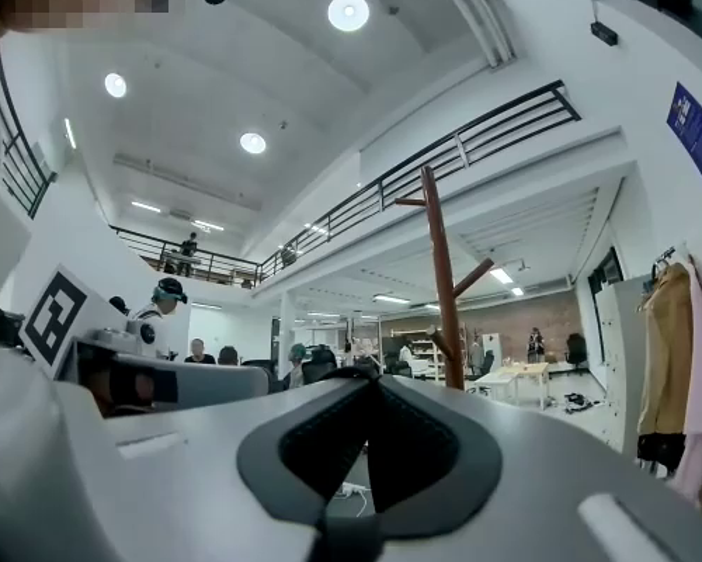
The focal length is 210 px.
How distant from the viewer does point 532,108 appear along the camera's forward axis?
1358 millimetres

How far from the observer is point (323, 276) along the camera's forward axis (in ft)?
11.550

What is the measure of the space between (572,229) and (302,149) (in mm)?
5900

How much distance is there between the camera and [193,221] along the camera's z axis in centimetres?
735.9

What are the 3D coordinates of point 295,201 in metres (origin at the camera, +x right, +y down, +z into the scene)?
(-1.500, -2.075, 5.409)

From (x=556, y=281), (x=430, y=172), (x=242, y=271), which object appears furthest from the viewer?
(x=242, y=271)

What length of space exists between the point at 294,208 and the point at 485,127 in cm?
500.9

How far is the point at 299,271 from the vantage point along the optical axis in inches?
162.30

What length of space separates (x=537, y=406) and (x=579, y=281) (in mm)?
3701

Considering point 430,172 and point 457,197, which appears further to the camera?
point 457,197

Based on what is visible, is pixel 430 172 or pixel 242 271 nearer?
pixel 430 172

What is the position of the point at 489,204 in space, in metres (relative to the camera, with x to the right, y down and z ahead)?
(1.208, -0.684, 1.563)

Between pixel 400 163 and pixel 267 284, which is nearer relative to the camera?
pixel 400 163

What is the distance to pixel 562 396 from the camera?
8.804 ft

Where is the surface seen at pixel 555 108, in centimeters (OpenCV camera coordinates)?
(201.3, -178.7, 116.9)

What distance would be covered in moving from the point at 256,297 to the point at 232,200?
11.107 feet

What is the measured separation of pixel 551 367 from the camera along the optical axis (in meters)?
4.138

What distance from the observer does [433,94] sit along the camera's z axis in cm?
254.8

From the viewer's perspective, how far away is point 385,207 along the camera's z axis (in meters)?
2.927

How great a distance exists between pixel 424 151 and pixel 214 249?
976.4cm

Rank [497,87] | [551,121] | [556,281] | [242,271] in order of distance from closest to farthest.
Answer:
[551,121] → [497,87] → [556,281] → [242,271]

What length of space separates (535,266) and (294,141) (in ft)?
20.726

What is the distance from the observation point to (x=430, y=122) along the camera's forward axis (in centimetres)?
256.5
